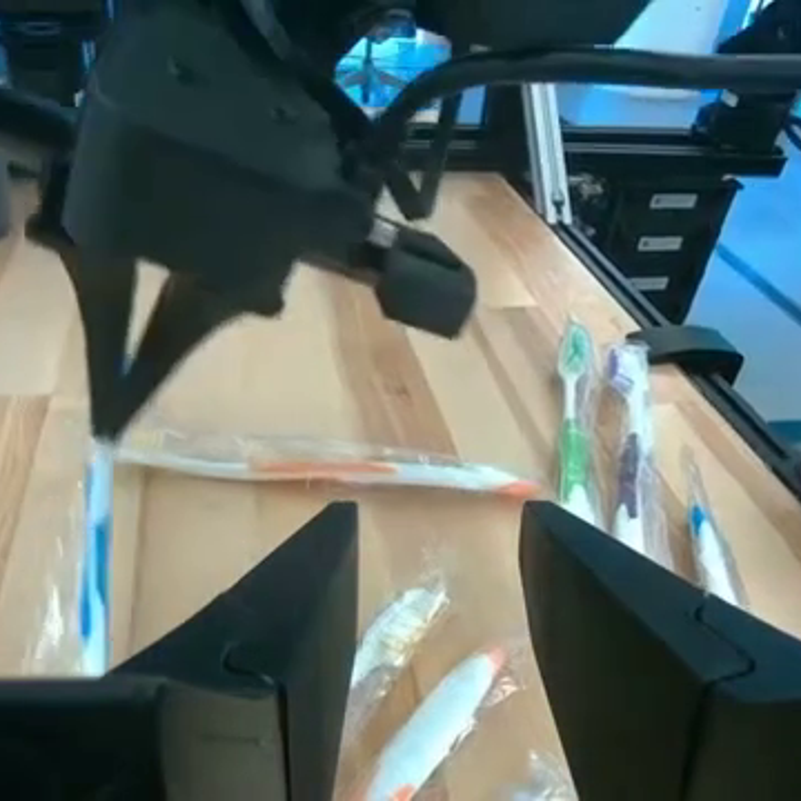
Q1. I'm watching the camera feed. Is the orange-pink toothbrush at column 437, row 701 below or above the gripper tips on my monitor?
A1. Below

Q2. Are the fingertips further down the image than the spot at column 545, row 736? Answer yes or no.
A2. No

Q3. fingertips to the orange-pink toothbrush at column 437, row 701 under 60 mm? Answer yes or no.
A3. No

